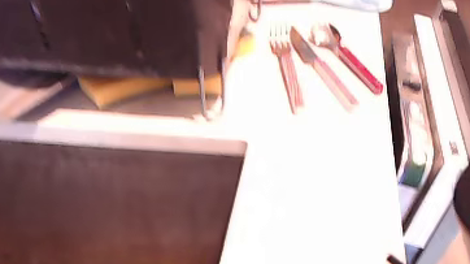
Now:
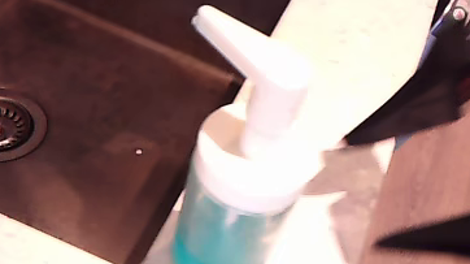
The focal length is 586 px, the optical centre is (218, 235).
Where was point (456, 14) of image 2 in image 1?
[417, 158]
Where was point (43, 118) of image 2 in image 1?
out of view
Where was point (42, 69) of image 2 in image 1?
out of view
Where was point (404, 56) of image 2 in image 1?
[382, 229]
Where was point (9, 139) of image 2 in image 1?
out of view
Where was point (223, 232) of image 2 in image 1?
out of view
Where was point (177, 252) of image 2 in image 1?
out of view
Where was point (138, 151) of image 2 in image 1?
out of view
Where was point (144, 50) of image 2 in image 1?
out of view
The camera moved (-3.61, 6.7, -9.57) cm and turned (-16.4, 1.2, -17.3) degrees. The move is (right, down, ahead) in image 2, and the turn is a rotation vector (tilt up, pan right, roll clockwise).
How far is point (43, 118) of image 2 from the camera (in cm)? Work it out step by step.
Match in image 1: out of view, so can't triangulate
Depth by eye ≈ 66.1 cm
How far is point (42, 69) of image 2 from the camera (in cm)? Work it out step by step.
Match in image 1: out of view, so can't triangulate
Depth by eye ≈ 69.6 cm
